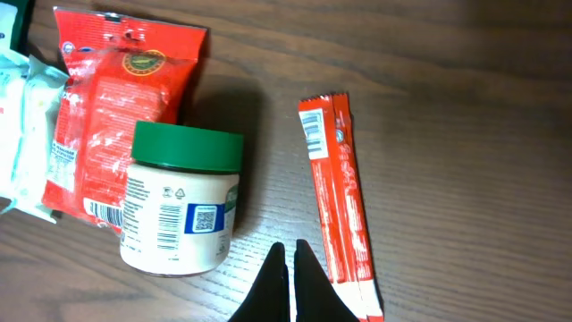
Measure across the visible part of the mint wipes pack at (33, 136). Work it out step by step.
Real size ≈ 12.9 cm
Endpoints: (33, 57), (33, 215)
Apparent size = 215 − 57 = 158 px
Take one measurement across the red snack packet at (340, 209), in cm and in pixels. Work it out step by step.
Real size ≈ 2.8 cm
Endpoints: (320, 213), (363, 206)
Apparent size = √((363 − 320)² + (213 − 206)²) = 44 px
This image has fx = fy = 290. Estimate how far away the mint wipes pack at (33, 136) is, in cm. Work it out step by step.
Distance from the camera = focal length × real size ÷ apparent size = 290 × 12.9 ÷ 158 = 23.7 cm
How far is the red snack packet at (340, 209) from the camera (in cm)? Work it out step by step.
Distance from the camera = focal length × real size ÷ apparent size = 290 × 2.8 ÷ 44 = 18.5 cm
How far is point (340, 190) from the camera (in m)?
0.192
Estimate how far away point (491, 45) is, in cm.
17.5
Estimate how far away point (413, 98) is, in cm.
18.6
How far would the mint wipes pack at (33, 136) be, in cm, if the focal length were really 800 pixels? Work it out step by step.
Distance from the camera = focal length × real size ÷ apparent size = 800 × 12.9 ÷ 158 = 65.3 cm
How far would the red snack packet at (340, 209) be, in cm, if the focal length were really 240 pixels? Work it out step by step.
Distance from the camera = focal length × real size ÷ apparent size = 240 × 2.8 ÷ 44 = 15.3 cm
